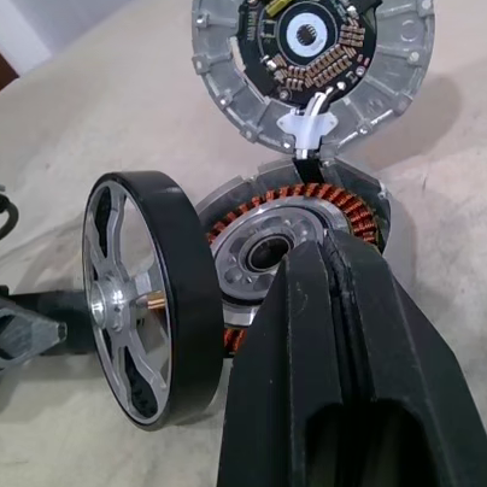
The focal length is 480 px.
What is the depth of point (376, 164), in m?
0.216
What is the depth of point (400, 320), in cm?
6.9
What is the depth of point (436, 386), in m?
0.062
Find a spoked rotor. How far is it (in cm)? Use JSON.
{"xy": [142, 327], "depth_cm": 16.1}
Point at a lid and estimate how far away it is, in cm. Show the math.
Position in the image: (314, 23)
Endpoints: (193, 40), (433, 40)
Span in pixels = 433 − 193 = 240 px
Physical span ≈ 8.7 cm
Distance from the camera = focal length × physical span / span in pixels = 480 × 8.7 / 240 = 17.4 cm
